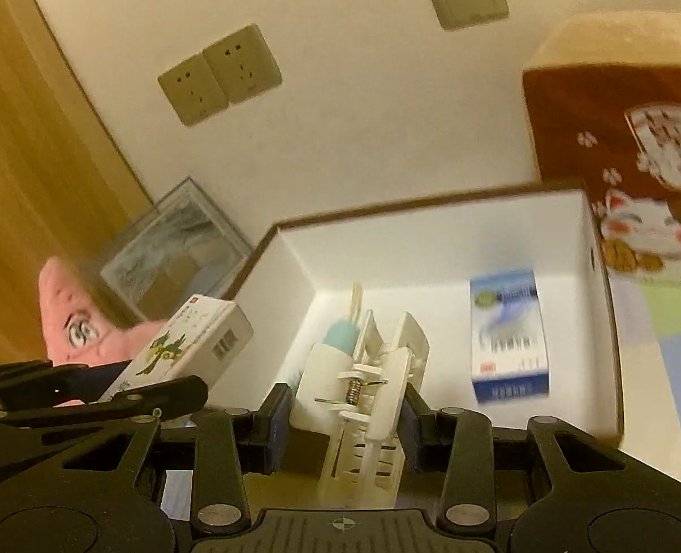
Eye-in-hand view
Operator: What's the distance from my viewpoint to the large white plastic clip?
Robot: about 13.4cm
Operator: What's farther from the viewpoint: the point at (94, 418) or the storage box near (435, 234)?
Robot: the storage box near (435, 234)
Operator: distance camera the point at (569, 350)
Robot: about 33.9cm
